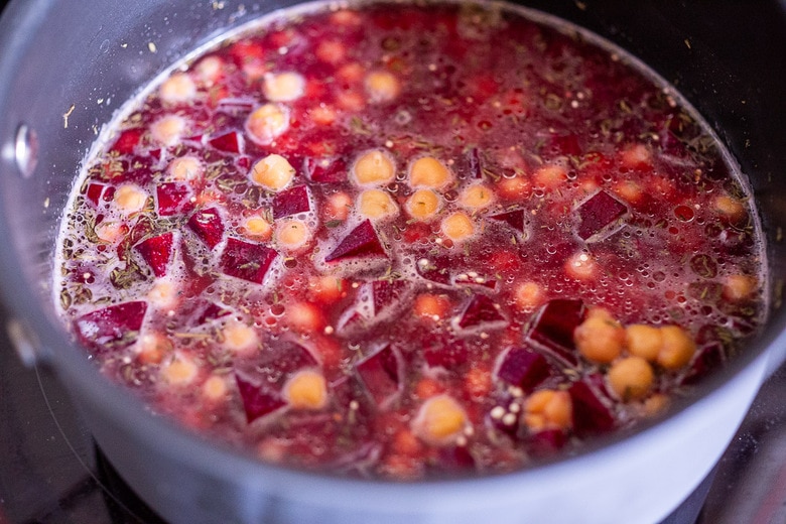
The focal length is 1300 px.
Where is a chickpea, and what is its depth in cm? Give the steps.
Location: (440, 420)
Edge pixels: (413, 431), (464, 410)
Apparent span = √((464 − 413)² + (431 − 410)²) = 55 px
Physical span ≈ 1.2 cm
Distance from the camera = focal length × physical span ÷ apparent span = 1300 × 1.2 ÷ 55 = 28.4 cm
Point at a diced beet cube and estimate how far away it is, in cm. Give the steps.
Location: (111, 325)
Edge pixels: (79, 337), (146, 310)
Apparent span = √((146 − 79)² + (337 − 310)²) = 72 px
Physical span ≈ 1.7 cm
Distance from the camera = focal length × physical span ÷ apparent span = 1300 × 1.7 ÷ 72 = 30.7 cm
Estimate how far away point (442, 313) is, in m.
0.300
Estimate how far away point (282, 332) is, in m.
0.297
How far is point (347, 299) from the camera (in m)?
0.303
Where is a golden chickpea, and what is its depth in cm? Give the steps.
Location: (600, 338)
Edge pixels: (596, 309), (603, 363)
Apparent span = √((603 − 596)² + (363 − 309)²) = 54 px
Physical span ≈ 1.2 cm
Distance from the camera = focal length × physical span ÷ apparent span = 1300 × 1.2 ÷ 54 = 28.9 cm
